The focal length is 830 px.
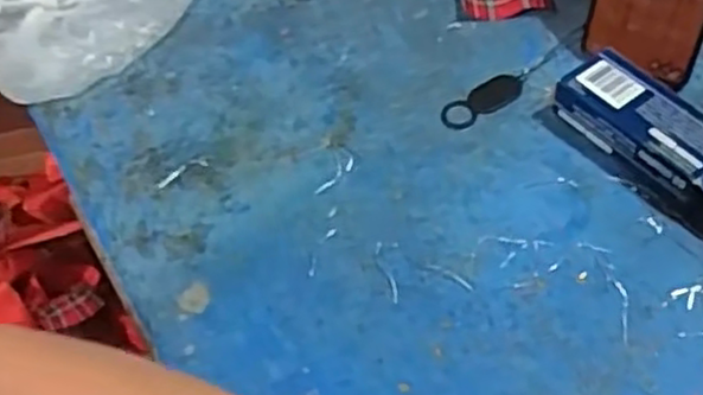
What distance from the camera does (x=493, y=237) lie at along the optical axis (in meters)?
0.494

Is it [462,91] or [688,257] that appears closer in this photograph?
[688,257]

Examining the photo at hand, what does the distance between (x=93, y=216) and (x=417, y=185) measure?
20.1cm

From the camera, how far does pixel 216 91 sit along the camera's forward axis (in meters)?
0.591

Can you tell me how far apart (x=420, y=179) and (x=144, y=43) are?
22.8 centimetres

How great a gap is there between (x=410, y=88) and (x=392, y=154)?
59mm

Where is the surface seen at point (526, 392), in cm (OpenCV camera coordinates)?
(9.4, 10.4, 43.0)

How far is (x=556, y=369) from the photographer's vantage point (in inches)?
17.17

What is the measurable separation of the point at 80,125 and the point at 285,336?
21.9cm

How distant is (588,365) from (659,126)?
155 millimetres

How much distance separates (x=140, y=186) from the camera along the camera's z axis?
55.0 centimetres

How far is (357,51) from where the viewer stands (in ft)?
1.954

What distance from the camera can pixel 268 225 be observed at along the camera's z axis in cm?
52.2

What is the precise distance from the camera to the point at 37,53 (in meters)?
0.606

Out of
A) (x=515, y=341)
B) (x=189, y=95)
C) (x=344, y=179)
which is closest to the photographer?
(x=515, y=341)

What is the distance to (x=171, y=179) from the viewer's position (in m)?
0.553

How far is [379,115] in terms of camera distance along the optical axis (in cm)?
56.3

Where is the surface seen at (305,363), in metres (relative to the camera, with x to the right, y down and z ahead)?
(-0.025, 0.092, 0.461)

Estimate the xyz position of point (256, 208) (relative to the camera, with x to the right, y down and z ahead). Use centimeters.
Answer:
(-5.8, 0.7, 53.1)

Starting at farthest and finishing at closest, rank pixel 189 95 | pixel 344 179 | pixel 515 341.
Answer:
pixel 189 95 → pixel 344 179 → pixel 515 341

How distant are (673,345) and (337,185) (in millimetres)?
227

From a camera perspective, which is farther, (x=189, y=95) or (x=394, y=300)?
(x=189, y=95)

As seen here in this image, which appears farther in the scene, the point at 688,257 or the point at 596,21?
the point at 596,21
